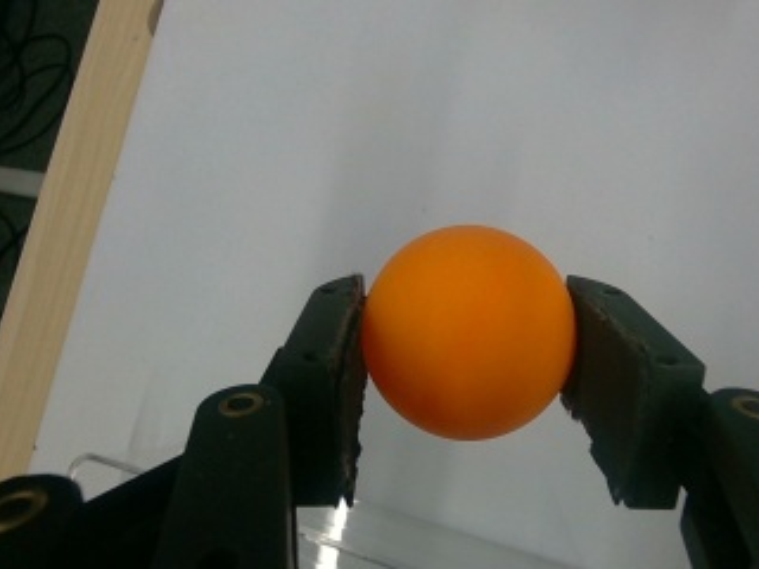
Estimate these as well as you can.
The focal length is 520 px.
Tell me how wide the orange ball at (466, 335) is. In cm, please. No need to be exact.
Roughly 3 centimetres.
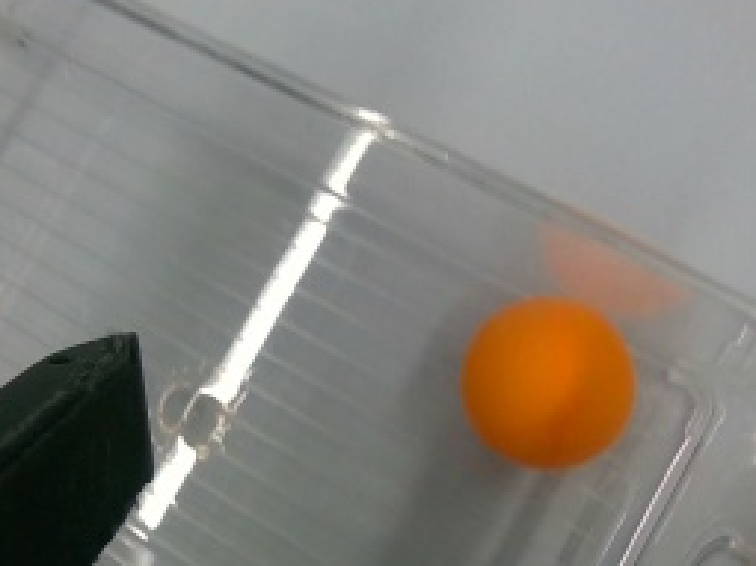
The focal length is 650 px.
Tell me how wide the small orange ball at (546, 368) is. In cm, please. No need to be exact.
Roughly 4 centimetres.
